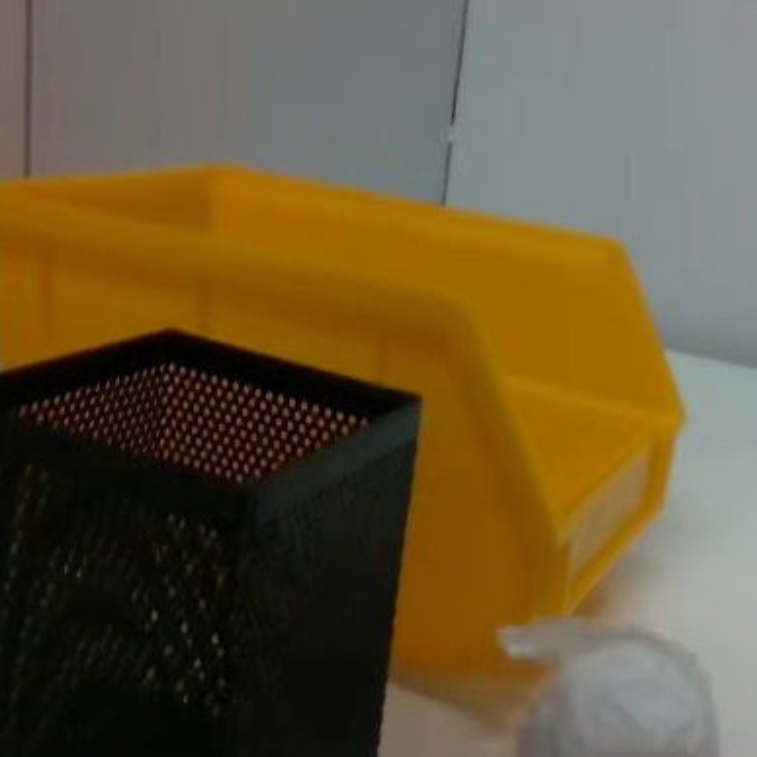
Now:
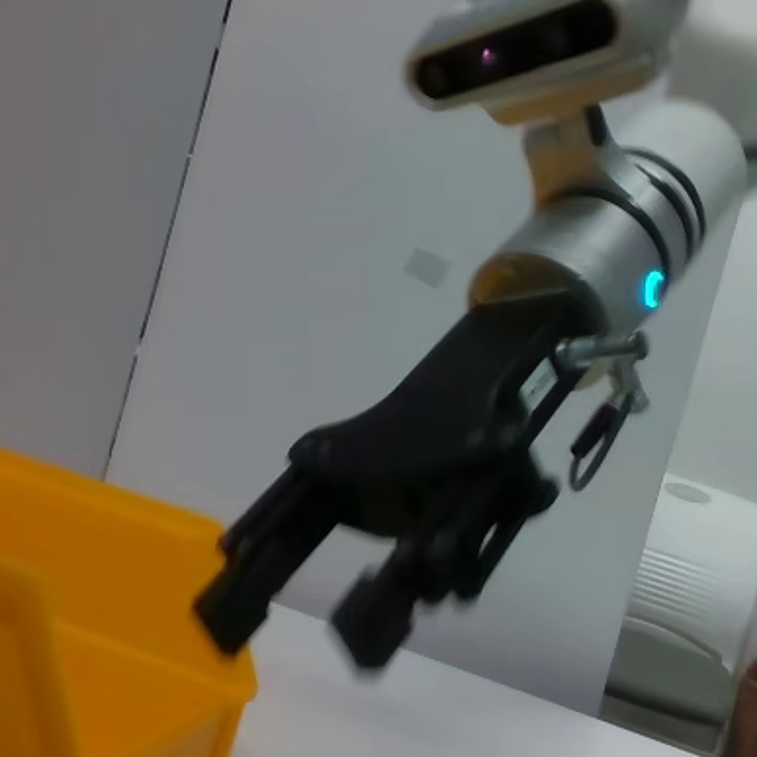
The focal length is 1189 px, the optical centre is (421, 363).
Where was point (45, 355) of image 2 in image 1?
[368, 106]
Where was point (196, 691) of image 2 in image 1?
[618, 422]
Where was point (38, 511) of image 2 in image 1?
[415, 251]
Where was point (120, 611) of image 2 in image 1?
[520, 346]
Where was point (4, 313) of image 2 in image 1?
[324, 64]
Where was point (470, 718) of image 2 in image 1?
out of view
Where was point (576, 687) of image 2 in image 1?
out of view
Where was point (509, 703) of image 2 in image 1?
out of view
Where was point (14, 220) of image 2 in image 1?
out of view
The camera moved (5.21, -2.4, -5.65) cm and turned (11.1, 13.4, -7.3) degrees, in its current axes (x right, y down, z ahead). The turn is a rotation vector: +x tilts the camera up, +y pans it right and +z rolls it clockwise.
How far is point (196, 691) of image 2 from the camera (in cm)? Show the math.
Match in image 1: (618, 422)
Lens distortion: small
With the camera's turn undone = (618, 422) rotated by (-11.1, -13.4, 7.3) degrees = (315, 664)
Parallax in x = 315 - 196 = 119 px
Pixels from centre = 315 - 421 = -106 px
Depth = (focal length · move right - pixels from centre · move ahead) / parallax = (1189 · 5.21 - (-106) · (-5.65)) / 119 = (6194.69 - 598.9) / 119 = 5595.79 / 119 = 47.0 cm
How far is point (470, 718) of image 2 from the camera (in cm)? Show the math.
Match in image 1: out of view, so can't triangulate
Estimated depth ≈ 71.6 cm
